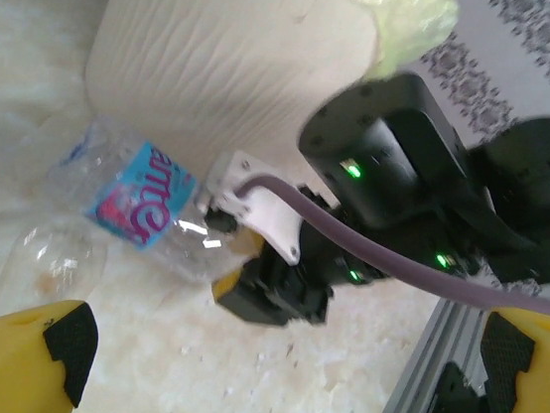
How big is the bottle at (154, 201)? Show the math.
Physical span: about 13.6 cm
Edge pixels: (68, 151), (229, 245)
Span in pixels = sqrt((229 - 68)^2 + (245 - 151)^2) = 186 px
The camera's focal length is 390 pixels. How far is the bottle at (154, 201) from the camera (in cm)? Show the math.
Depth = focal length * physical span / span in pixels = 390 * 13.6 / 186 = 28.5 cm
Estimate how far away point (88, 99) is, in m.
0.400
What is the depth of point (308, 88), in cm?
32.8
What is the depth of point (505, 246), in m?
0.191
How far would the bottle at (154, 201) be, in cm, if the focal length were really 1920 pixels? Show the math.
Depth = focal length * physical span / span in pixels = 1920 * 13.6 / 186 = 140.4 cm
